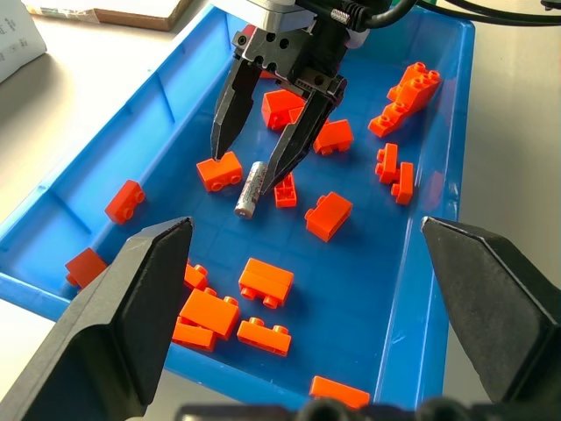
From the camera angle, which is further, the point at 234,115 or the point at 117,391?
the point at 234,115

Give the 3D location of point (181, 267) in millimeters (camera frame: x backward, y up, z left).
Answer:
(-91, -14, 26)

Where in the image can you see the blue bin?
(426, 263)

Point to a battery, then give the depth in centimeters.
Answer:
(250, 188), 24.9 centimeters

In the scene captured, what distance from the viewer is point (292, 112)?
279 mm

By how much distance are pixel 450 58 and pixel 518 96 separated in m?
0.097

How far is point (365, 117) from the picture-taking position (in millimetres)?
310

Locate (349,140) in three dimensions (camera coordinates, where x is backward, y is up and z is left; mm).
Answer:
(-276, 57, -55)

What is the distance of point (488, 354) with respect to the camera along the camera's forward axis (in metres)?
0.071

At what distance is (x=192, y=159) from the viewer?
0.922 feet

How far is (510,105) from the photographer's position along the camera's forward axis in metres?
0.335

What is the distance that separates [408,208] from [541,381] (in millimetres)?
205

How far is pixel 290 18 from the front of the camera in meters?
0.169

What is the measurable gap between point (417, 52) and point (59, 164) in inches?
12.69

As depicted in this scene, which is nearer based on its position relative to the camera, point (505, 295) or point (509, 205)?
point (505, 295)

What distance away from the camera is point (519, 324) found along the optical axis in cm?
6.3

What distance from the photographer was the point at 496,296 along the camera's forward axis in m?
0.069

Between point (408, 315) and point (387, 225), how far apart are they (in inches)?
3.06

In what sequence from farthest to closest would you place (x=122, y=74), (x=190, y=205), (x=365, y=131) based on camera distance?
(x=122, y=74) > (x=365, y=131) > (x=190, y=205)
